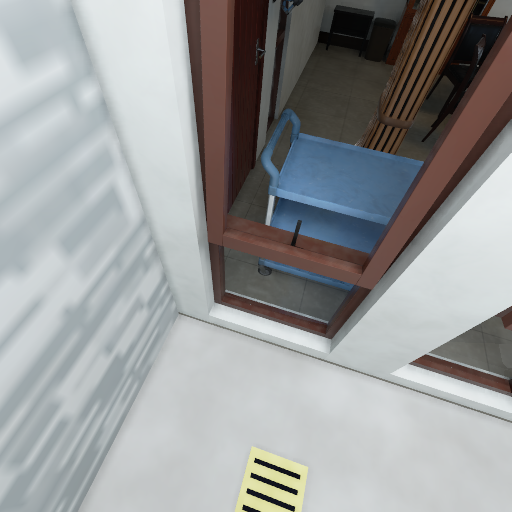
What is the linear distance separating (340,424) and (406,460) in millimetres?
363

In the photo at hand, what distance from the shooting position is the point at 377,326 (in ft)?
4.140

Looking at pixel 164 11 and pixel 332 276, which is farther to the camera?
pixel 332 276

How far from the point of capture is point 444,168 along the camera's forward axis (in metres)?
0.680

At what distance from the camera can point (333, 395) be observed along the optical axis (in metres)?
1.659

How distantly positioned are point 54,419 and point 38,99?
96.6cm

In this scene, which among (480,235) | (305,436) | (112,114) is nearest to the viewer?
(480,235)

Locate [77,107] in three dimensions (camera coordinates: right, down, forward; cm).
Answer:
(-43.7, -36.4, 70.0)

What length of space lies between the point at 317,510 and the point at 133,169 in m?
1.701

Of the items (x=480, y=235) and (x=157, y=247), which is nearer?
(x=480, y=235)

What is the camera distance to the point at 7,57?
0.526 m

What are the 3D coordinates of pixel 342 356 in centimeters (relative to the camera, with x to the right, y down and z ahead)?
(49.3, 57.3, 162.8)

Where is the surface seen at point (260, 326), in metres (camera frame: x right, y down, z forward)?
(0.027, 0.426, 1.727)

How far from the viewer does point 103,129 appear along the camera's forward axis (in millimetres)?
801

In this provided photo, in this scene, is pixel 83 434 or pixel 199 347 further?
pixel 199 347

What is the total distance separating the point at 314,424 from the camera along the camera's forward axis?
1.566 m

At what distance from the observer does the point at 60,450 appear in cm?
103.4

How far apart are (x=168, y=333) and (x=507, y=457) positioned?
201.4 cm

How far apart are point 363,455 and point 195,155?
5.477 ft

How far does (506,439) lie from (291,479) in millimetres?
1235

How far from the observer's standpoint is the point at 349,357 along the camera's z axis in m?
1.610

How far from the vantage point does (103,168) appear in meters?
0.843

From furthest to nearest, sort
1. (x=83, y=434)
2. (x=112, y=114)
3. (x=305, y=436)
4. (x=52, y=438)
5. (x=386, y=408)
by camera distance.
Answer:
1. (x=386, y=408)
2. (x=305, y=436)
3. (x=83, y=434)
4. (x=52, y=438)
5. (x=112, y=114)
